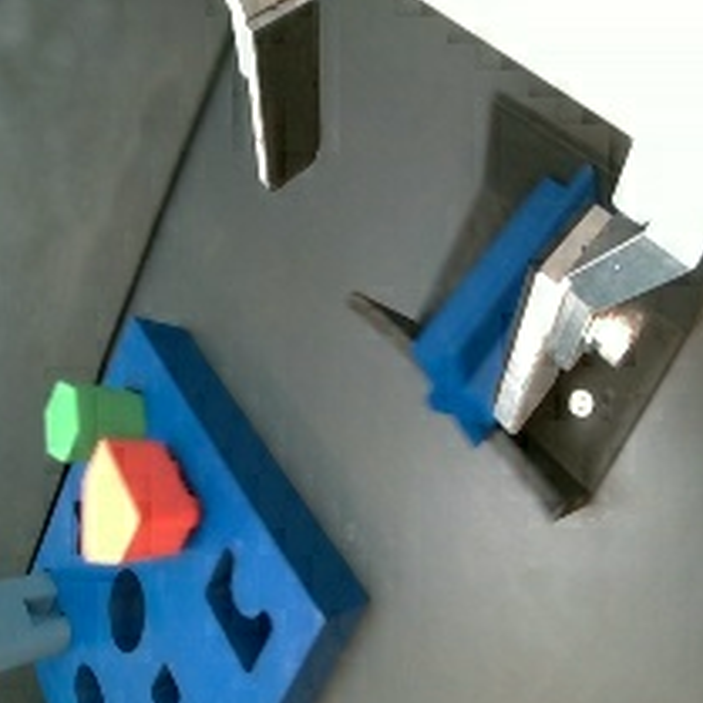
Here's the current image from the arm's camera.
Q: Which one is deeper in the image, point (42, 250) or point (358, 18)?
A: point (42, 250)
Q: Which one is deeper in the image, point (18, 452) or point (274, 637)?
A: point (18, 452)
Q: Which one is deeper in the image, point (240, 290) or point (438, 52)?
A: point (240, 290)
Q: Quick sanity check: point (223, 660) more than 50 cm out from the camera?
A: no
Q: Tell me the distance between point (438, 52) and point (240, 290). In cm, please.
A: approximately 19.0 cm
Q: What distance separates point (274, 637) from point (18, 452)? In cm, please.
A: approximately 33.7 cm
Q: what is distance between point (42, 250) and point (358, 18)
In cm, please.
A: approximately 30.1 cm
